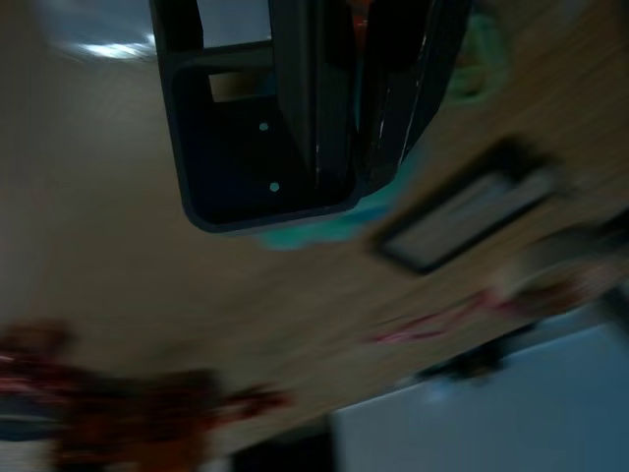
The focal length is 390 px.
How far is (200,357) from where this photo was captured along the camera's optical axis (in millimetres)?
363

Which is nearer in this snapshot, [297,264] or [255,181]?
[255,181]

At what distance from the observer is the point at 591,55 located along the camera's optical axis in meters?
0.181

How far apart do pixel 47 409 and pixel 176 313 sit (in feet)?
0.667

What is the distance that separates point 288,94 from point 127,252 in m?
0.212

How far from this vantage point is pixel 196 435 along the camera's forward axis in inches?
14.83

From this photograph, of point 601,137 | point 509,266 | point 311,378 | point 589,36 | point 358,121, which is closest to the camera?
point 358,121

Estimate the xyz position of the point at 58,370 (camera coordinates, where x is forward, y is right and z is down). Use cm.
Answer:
(34.7, -23.1, 11.4)

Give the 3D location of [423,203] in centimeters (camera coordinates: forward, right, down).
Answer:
(24.0, 6.5, -2.4)

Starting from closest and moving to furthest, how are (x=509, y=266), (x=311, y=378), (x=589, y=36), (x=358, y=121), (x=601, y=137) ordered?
1. (x=358, y=121)
2. (x=589, y=36)
3. (x=601, y=137)
4. (x=509, y=266)
5. (x=311, y=378)

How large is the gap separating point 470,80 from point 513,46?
0.021 m

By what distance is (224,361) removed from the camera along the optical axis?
37.7 cm

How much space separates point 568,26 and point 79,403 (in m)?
0.475

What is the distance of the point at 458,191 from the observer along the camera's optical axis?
0.766ft

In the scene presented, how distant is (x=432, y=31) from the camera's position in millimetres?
61

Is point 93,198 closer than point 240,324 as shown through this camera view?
Yes

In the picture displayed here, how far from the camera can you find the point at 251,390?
0.440 m

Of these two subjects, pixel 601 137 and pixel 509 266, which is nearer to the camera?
pixel 601 137

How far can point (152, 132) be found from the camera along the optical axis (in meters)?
0.185

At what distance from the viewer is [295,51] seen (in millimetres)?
62

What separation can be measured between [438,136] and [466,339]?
27.2 cm

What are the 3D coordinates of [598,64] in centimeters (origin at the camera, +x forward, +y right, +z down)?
(18.5, 13.3, -8.4)

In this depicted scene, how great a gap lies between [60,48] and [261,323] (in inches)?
9.23
